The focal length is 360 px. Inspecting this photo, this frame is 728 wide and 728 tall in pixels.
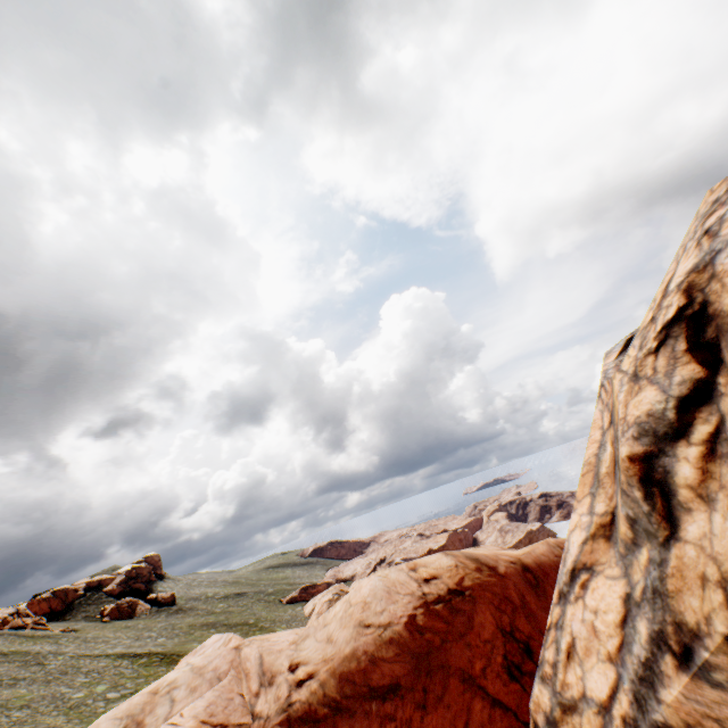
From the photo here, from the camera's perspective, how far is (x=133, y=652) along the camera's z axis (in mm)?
48938

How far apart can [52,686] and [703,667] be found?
59066 mm

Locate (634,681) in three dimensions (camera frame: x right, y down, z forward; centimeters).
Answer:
(381, 448, 513)

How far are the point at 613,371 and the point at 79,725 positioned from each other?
49.7 m

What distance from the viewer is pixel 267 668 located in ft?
42.0

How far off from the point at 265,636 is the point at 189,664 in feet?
9.49

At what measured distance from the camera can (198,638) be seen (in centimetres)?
5997

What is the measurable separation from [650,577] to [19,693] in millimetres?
57839

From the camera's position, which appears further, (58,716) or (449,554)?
(58,716)

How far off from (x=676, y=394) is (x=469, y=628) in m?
9.71

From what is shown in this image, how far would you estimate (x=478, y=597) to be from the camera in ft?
38.7

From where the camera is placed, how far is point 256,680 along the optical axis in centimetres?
1234

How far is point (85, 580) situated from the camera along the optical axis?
7931cm

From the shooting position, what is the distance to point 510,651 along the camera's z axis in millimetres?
11078

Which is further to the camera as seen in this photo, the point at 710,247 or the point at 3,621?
the point at 3,621

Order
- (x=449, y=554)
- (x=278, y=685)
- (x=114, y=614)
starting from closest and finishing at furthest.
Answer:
(x=278, y=685), (x=449, y=554), (x=114, y=614)

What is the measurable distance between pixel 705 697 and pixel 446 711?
853cm

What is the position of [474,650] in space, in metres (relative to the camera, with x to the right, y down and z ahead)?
(3.36, 8.66, 11.02)

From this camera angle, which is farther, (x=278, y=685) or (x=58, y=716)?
(x=58, y=716)

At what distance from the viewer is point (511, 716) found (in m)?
10.2

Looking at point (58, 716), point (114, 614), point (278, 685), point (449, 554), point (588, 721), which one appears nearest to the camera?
point (588, 721)

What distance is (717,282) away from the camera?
5527 mm

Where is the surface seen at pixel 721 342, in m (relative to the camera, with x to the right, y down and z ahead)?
(5.14, -0.30, 5.23)
